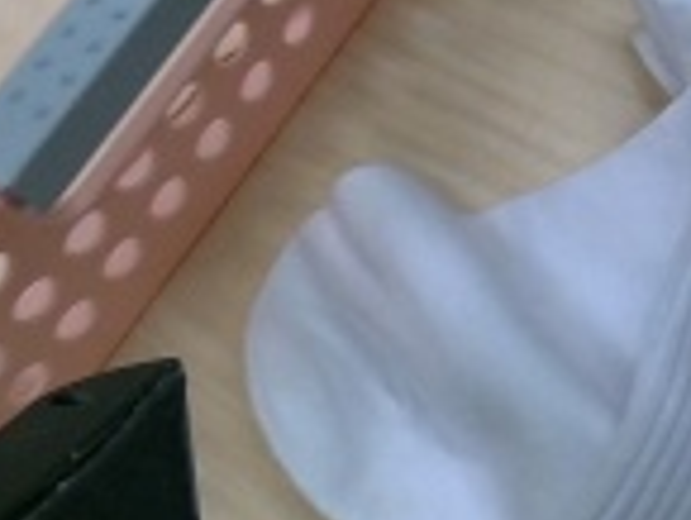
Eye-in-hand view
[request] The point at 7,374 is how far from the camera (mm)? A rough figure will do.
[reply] 207 mm
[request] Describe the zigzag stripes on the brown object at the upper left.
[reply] The brown object has pale pink spots, not zigzag stripes.
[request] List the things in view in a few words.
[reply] Pale cloth item, spotted brown box-like object, blue item, dark gripper part, wooden surface
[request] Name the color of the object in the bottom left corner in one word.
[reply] Black
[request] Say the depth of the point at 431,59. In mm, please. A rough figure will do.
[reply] 241 mm
